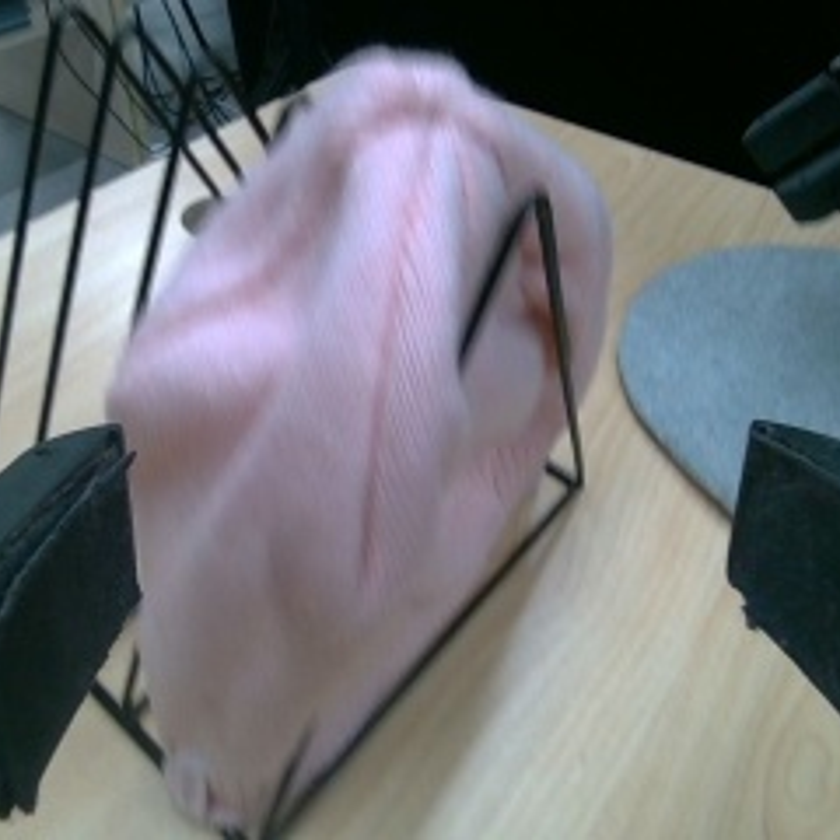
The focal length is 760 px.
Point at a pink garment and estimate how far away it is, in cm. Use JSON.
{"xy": [337, 467], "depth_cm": 12.2}
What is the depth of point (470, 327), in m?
0.15
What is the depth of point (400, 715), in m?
0.26
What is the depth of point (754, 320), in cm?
39.0
